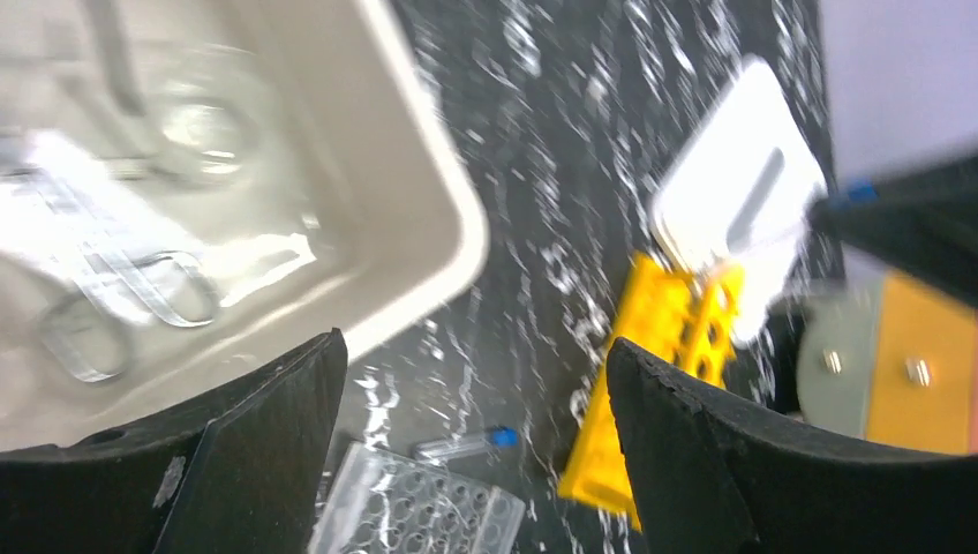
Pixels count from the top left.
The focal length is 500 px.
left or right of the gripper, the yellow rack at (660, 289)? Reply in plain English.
Right for the yellow rack.
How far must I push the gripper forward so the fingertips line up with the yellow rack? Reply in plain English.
It's 219 mm.
